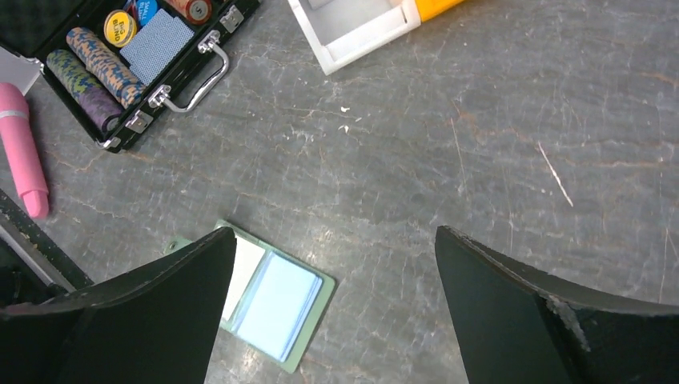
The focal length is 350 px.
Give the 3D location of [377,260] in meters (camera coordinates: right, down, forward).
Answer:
(0.041, 0.069, 0.358)

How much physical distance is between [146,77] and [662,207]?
59.2cm

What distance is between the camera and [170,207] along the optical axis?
17.23 inches

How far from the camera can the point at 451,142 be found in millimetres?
368

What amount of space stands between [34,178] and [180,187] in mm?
228

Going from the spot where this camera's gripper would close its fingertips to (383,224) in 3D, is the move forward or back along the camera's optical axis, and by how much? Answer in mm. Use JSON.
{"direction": "forward", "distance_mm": 216}

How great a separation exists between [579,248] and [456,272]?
26.5cm

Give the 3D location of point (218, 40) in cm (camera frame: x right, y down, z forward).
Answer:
(-15.4, -19.7, 44.2)

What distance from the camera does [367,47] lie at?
1.260ft

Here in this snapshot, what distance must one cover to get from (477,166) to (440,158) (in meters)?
0.038

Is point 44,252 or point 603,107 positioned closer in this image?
point 603,107

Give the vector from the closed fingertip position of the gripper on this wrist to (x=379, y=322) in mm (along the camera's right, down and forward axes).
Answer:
(42, 112, 194)

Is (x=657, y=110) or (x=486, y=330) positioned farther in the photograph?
(x=657, y=110)

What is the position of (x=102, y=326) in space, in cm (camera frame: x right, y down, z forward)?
(-4.5, 2.6, 6.6)

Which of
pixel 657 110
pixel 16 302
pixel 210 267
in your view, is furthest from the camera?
pixel 16 302

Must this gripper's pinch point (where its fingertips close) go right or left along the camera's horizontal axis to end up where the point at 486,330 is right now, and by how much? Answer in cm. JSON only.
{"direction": "right", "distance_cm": 4.4}

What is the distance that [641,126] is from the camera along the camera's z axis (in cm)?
32.7

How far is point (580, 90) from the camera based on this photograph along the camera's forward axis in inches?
13.72

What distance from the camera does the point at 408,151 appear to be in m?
0.378

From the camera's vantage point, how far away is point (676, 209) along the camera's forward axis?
305 millimetres

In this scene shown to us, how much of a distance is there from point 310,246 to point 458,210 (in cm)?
16.1

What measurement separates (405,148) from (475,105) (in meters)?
0.087

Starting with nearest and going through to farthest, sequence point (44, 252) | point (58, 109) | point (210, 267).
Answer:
1. point (210, 267)
2. point (44, 252)
3. point (58, 109)

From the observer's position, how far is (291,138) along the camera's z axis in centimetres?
41.8

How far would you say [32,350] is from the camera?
0.052 m

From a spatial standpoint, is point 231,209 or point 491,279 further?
point 231,209

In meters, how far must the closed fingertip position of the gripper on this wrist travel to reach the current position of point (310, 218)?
0.240
